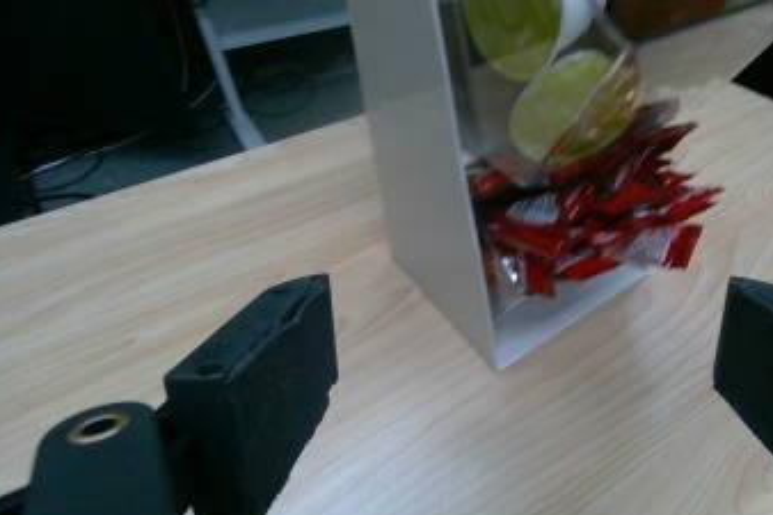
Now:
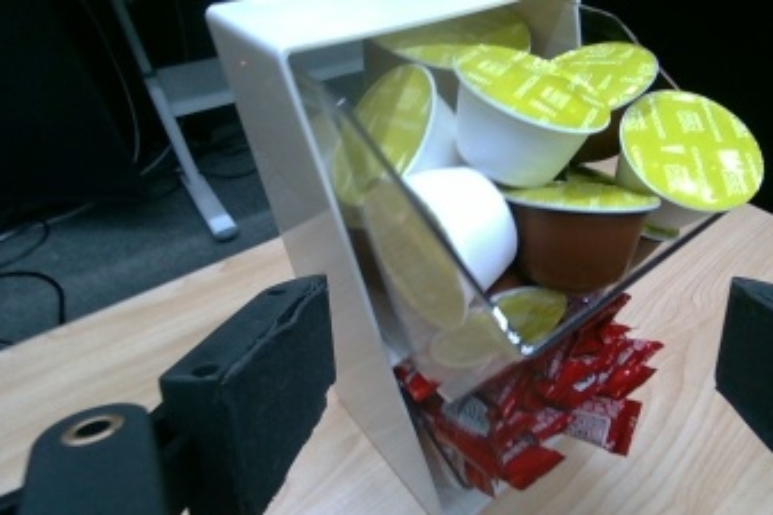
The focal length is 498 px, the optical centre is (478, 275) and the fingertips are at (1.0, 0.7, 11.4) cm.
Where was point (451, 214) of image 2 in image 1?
out of view
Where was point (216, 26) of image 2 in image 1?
out of view
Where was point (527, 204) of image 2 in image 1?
out of view
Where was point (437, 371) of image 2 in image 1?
[514, 160]
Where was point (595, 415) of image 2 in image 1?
[655, 238]
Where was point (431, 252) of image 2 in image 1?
out of view
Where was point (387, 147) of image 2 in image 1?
out of view
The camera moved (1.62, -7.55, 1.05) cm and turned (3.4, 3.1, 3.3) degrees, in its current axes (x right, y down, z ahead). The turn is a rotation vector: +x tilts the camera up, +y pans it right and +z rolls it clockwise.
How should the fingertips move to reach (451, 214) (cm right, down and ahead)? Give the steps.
In image 1: out of view, so can't triangulate
Depth ≈ 14.1 cm
Right of the camera = (x − centre x) × depth / focal length = (451 − 478) × 14.1 / 498 = -0.8 cm
Down from the camera = (y − centre y) × depth / focal length = (214 − 275) × 14.1 / 498 = -1.7 cm
From the fingertips = (right, down, depth) − fingertips = (-0.8, -1.7, 14.1) − (1.0, 0.7, 11.4) = (-1.8, -2.4, 2.7) cm
Between the fingers? no
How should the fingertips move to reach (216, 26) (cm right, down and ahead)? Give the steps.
In image 1: out of view, so can't triangulate
Depth ≈ 18.1 cm
Right of the camera = (x − centre x) × depth / focal length = (216 − 478) × 18.1 / 498 = -9.5 cm
Down from the camera = (y − centre y) × depth / focal length = (26 − 275) × 18.1 / 498 = -9.1 cm
From the fingertips = (right, down, depth) − fingertips = (-9.5, -9.1, 18.1) − (1.0, 0.7, 11.4) = (-10.5, -9.8, 6.7) cm
Between the fingers? no
